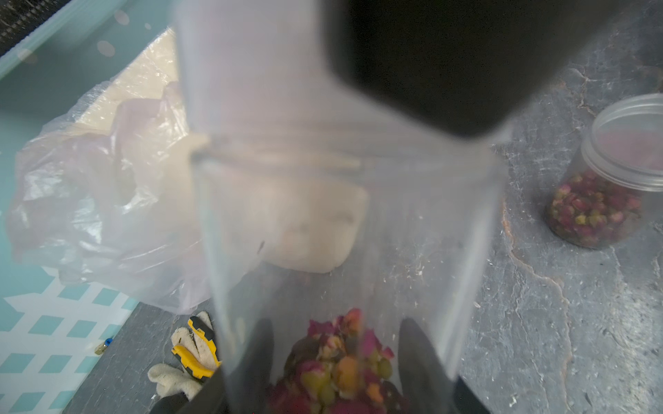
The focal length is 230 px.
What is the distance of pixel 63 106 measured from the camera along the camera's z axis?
37.4 centimetres

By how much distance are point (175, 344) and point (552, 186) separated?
0.562 metres

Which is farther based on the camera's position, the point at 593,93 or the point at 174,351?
the point at 174,351

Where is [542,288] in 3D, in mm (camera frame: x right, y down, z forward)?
(205, 82, 229)

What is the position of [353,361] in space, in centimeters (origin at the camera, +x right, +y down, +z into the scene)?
(0.6, 4.5, 6.9)

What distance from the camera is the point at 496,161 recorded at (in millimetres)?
280

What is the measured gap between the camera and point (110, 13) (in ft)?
1.293

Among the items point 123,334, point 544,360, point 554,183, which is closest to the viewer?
point 544,360

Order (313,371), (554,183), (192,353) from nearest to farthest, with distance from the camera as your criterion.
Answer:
(313,371) < (554,183) < (192,353)

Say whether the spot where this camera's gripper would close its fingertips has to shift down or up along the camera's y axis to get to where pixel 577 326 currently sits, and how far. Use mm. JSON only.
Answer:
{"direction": "down", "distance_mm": 55}

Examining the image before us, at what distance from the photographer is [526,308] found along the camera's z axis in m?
0.227

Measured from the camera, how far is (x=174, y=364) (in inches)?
14.12

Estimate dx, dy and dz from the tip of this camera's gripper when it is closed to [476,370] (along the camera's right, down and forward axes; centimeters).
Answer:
(13.4, 10.0, 12.4)

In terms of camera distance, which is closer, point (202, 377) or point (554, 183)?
point (554, 183)

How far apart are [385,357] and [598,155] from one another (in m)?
0.214

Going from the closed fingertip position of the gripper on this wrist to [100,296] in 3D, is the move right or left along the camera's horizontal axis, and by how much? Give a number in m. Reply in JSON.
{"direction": "left", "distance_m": 0.460}

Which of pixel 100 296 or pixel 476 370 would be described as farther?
pixel 100 296

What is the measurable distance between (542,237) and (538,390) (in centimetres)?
13.6

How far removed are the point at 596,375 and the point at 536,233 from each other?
0.394 feet

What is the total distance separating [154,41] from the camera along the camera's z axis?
26.5 centimetres

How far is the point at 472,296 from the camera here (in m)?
0.246

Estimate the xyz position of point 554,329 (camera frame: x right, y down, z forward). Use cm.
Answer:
(20.0, 11.1, 21.1)

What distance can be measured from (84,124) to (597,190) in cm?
44.5

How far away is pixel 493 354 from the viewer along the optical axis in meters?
0.220

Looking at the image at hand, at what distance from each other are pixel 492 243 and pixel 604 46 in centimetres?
33.3

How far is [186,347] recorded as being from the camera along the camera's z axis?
0.353m

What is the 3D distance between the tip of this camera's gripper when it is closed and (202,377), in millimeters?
328
